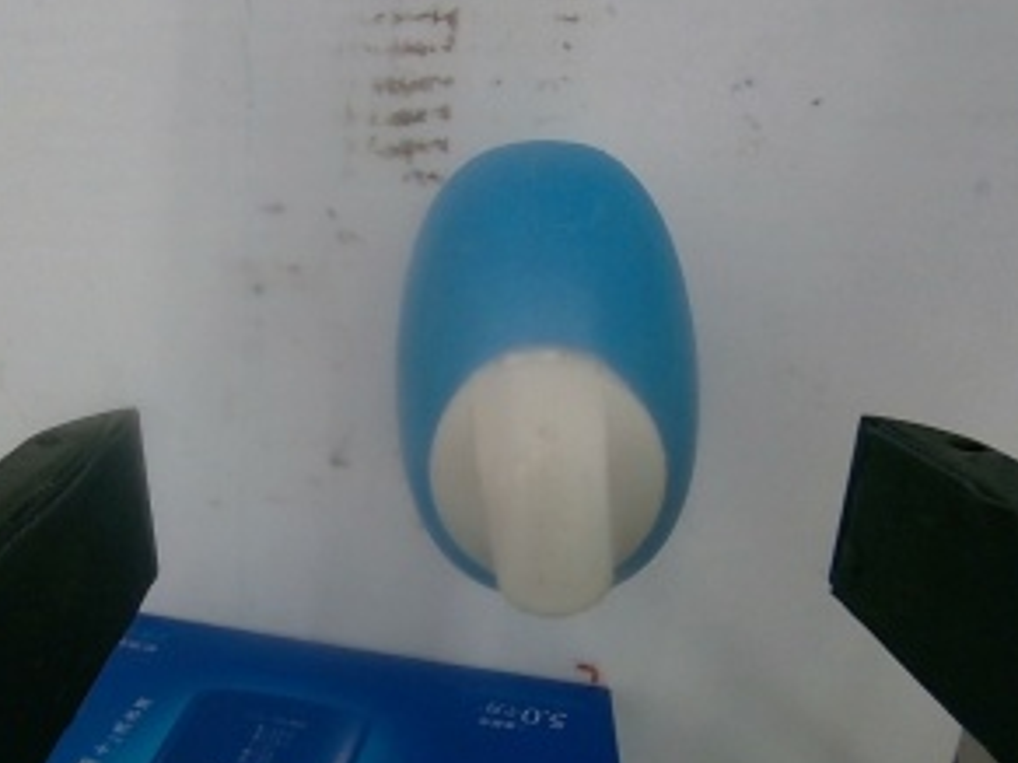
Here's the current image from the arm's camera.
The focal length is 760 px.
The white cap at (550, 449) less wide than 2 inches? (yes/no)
Yes.
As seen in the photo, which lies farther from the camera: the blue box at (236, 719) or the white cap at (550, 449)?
The blue box sits farther back.
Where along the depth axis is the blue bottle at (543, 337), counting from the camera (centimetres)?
The camera is 11.0 centimetres from the blue bottle at (543, 337).
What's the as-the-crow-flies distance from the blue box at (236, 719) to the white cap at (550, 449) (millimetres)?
roughly 225 millimetres
